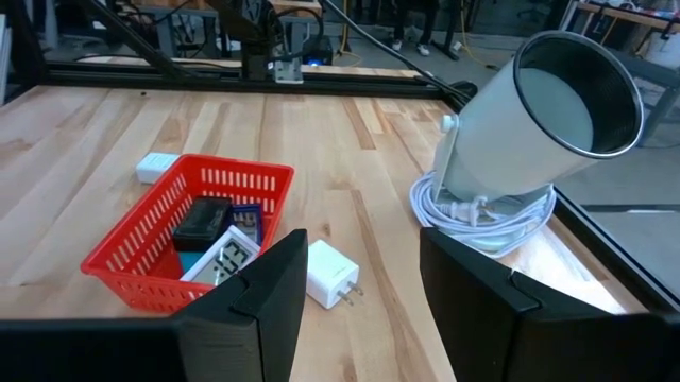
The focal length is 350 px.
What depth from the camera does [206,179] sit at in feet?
1.145

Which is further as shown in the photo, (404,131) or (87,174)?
(404,131)

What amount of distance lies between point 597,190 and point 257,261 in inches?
103.72

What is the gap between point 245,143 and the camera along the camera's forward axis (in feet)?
1.592

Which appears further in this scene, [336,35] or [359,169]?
[336,35]

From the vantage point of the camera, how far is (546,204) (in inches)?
13.70

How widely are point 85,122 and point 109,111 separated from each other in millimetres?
44

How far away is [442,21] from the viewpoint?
4176 millimetres

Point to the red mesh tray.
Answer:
(150,227)

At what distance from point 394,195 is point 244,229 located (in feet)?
0.601

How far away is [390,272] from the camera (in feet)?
1.046

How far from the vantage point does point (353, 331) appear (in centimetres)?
26.6

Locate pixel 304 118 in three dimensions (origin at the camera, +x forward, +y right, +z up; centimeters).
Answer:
(57.2, -5.6, 11.4)

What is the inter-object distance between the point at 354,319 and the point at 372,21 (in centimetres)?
472.9

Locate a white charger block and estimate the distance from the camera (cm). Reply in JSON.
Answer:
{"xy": [332, 272], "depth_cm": 27.8}

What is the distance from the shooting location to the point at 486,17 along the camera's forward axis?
426.3 centimetres

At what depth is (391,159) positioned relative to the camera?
48.6 centimetres

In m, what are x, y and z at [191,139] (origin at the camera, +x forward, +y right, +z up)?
(0.482, -0.204, 0.067)
